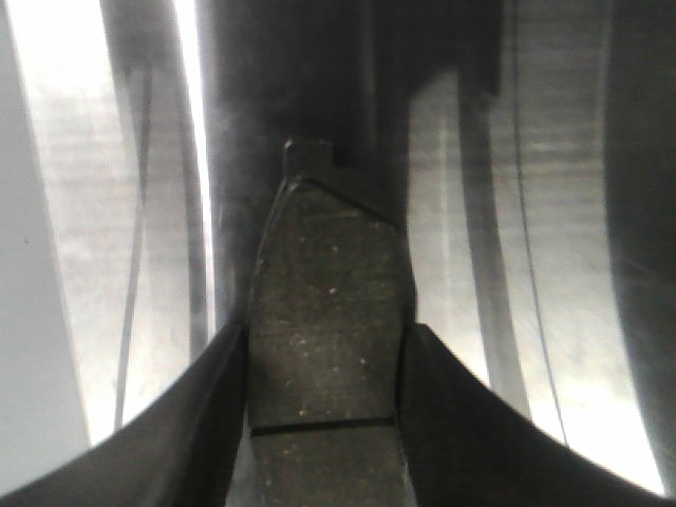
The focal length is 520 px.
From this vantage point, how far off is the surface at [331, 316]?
around 11.0 centimeters
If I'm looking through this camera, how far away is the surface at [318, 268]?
around 10.8 centimeters
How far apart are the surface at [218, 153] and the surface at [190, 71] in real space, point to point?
around 1.9 centimeters
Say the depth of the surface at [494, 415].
around 8.4 centimeters
